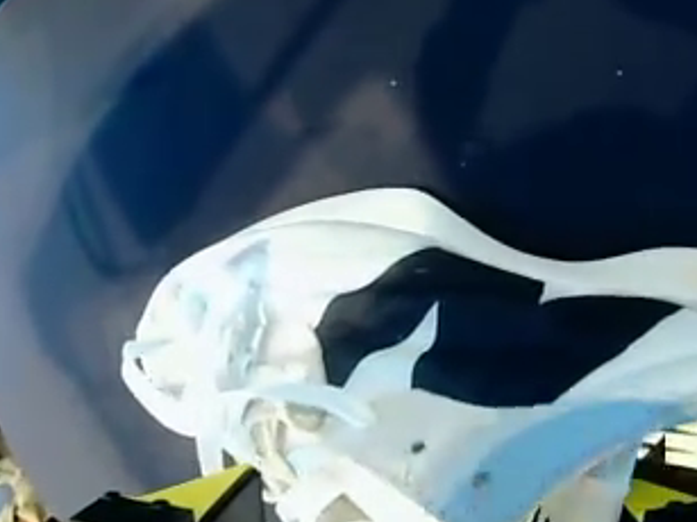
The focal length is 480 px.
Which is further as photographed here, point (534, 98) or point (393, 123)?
point (393, 123)

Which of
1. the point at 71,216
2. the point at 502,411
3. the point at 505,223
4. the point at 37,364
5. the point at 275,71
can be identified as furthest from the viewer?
the point at 37,364

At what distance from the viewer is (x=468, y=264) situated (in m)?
0.14

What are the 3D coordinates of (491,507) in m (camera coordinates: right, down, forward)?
(0.023, 0.042, 0.071)

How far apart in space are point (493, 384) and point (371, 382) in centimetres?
3.2

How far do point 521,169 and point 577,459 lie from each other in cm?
11.2

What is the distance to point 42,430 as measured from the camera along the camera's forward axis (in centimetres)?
45.6

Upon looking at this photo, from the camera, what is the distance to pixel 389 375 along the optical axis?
0.374 ft

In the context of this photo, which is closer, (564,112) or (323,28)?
(564,112)

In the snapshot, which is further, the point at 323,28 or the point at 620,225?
the point at 323,28

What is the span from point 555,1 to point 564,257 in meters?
0.09

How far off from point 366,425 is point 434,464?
0.02 meters

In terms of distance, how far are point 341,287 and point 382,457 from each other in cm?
5.8

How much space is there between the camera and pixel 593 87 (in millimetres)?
138

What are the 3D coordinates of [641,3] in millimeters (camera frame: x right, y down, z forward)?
(93, -89, 121)

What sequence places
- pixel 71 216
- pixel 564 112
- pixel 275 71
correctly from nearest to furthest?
pixel 564 112
pixel 275 71
pixel 71 216

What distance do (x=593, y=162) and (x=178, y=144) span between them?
0.619ft

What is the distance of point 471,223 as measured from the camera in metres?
0.17

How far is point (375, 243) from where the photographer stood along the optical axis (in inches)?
5.81

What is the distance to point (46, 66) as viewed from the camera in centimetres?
27.0

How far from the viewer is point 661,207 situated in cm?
13.8

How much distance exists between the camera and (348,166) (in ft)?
0.62

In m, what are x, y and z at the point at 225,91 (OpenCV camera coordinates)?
(-0.057, -0.077, 0.205)
